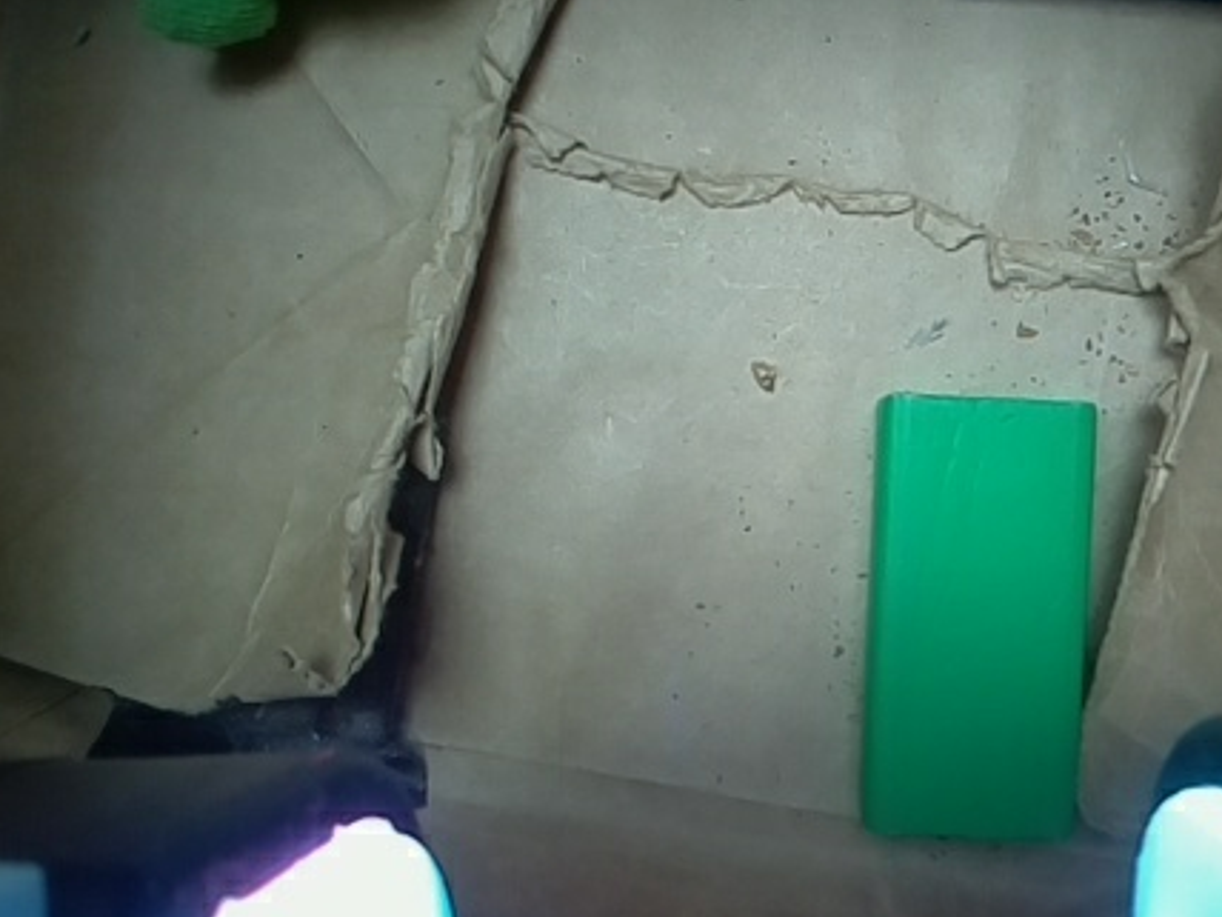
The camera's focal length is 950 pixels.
Input: For my lab report, what is the width of the green block at x=983, y=489? Round it.
Output: 3 centimeters
Input: Quick question, how long is the green block at x=983, y=489? Round it.
Output: 6 centimeters
Input: What's the distance to the green block at x=983, y=489 from the camera position? Round it.
Output: 13 centimeters
